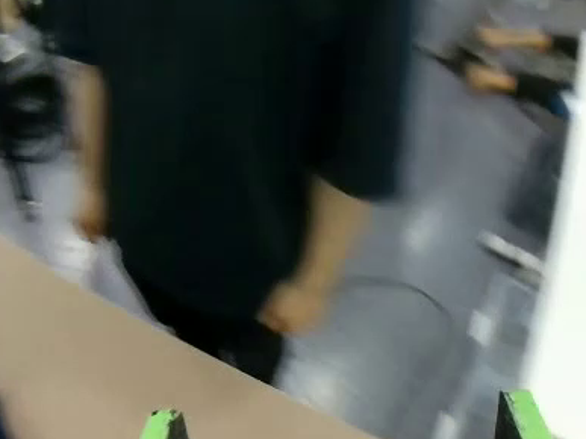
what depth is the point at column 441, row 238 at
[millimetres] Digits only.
1946

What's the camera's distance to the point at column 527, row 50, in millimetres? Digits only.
2551

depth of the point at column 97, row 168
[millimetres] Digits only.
798

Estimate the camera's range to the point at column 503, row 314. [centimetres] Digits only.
166.9

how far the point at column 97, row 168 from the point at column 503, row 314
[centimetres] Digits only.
135.8

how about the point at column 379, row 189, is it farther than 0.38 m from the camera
yes

